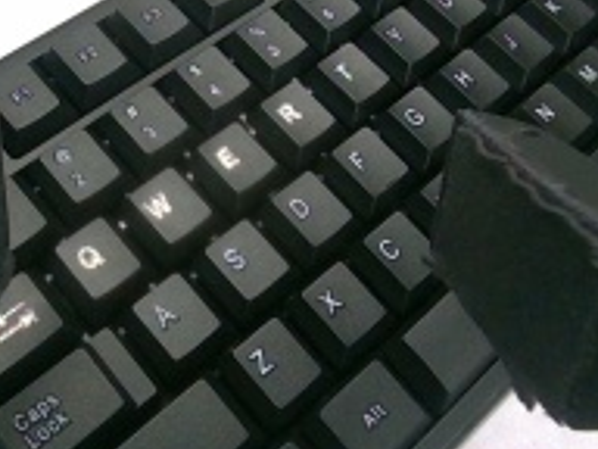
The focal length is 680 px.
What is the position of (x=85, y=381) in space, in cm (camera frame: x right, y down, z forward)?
(-4.0, 2.9, 12.1)

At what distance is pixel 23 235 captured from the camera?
129 millimetres

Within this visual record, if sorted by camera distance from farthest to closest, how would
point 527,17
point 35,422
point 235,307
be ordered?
1. point 527,17
2. point 235,307
3. point 35,422

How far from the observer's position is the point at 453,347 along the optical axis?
0.476ft

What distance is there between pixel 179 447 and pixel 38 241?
0.05 m

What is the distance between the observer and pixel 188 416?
0.12 metres

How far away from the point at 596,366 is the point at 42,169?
10.5 centimetres

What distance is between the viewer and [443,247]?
11.1 centimetres

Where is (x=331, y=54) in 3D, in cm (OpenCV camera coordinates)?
(0.7, -4.1, 16.5)

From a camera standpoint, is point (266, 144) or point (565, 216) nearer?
point (565, 216)

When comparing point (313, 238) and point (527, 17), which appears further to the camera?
point (527, 17)

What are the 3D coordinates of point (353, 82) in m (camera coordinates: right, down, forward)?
(0.012, -0.033, 0.163)

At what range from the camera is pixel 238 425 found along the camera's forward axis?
4.96 inches

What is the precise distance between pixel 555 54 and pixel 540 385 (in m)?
0.12

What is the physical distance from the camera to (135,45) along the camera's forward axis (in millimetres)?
155

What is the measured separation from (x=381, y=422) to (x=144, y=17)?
104 mm

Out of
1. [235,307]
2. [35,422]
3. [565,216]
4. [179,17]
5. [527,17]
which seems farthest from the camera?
[527,17]

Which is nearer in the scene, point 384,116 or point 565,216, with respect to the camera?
point 565,216

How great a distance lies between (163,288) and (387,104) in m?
0.07

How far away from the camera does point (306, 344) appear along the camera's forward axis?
0.455 feet

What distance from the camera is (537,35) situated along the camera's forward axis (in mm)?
183

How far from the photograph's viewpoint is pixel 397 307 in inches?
5.82

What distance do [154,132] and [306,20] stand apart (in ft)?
0.17
